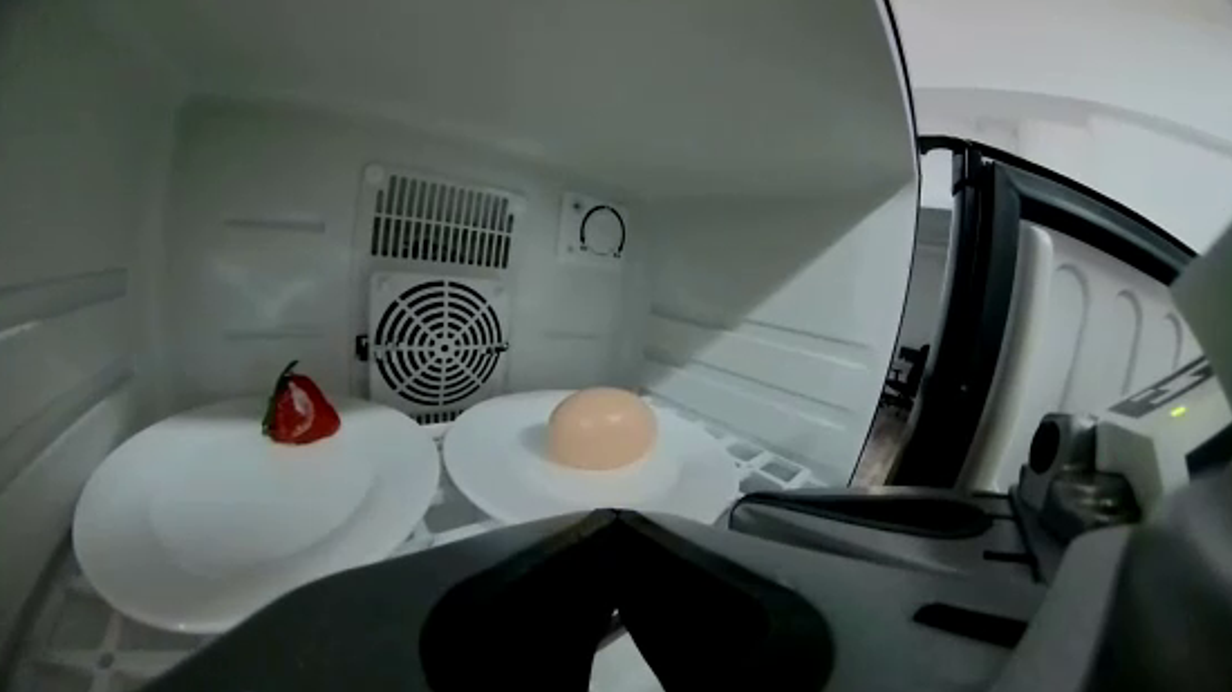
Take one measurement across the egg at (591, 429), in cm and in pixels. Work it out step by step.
True size ≈ 5.0 cm
Opposite edges: (547, 429), (655, 429)
Apparent size = 655 − 547 = 108 px
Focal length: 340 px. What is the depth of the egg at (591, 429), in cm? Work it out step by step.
Depth = focal length × true size ÷ apparent size = 340 × 5.0 ÷ 108 = 15.7 cm
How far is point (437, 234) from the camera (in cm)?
18.5
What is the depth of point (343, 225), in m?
0.150
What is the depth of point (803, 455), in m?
0.203
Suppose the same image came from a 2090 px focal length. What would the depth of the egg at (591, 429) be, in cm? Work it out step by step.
Depth = focal length × true size ÷ apparent size = 2090 × 5.0 ÷ 108 = 96.8 cm
